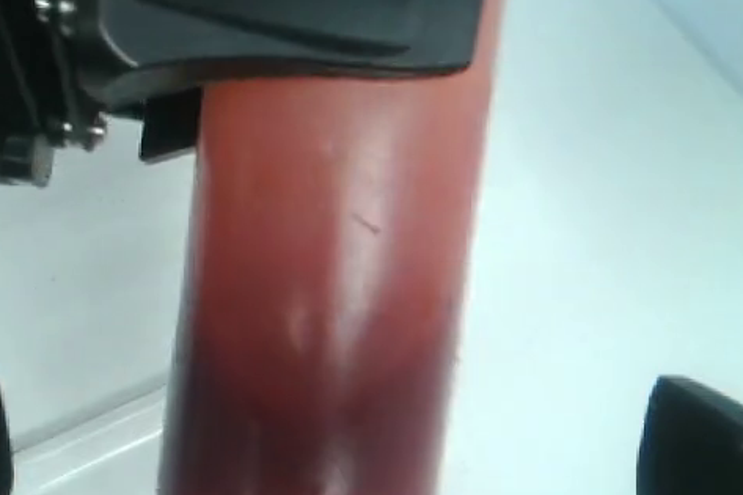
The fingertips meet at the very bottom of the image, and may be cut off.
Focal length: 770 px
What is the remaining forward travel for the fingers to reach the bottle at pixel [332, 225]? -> 0.8 centimetres
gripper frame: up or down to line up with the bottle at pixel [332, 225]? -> up
